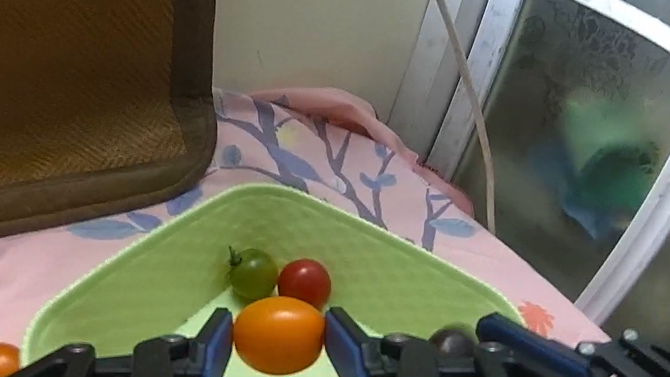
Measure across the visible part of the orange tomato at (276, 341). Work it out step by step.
Real size ~ 2.5 cm
Edge pixels: (273, 374), (282, 297)
Size in pixels = sqrt((282 - 273)**2 + (374 - 297)**2) = 78 px
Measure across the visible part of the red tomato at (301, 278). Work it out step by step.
Real size ~ 2.7 cm
Edge pixels: (281, 272), (331, 289)
Size in pixels = sqrt((331 - 281)**2 + (289 - 272)**2) = 53 px
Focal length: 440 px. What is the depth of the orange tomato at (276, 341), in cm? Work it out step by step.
Depth = focal length * real size / size in pixels = 440 * 2.5 / 78 = 14.1 cm
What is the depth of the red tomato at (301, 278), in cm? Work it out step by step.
Depth = focal length * real size / size in pixels = 440 * 2.7 / 53 = 22.4 cm
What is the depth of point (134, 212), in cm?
28.5
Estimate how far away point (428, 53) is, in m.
0.454
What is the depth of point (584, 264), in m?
0.392
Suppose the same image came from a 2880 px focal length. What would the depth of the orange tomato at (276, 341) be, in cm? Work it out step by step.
Depth = focal length * real size / size in pixels = 2880 * 2.5 / 78 = 92.3 cm
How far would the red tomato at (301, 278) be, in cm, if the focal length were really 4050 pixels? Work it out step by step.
Depth = focal length * real size / size in pixels = 4050 * 2.7 / 53 = 206.3 cm
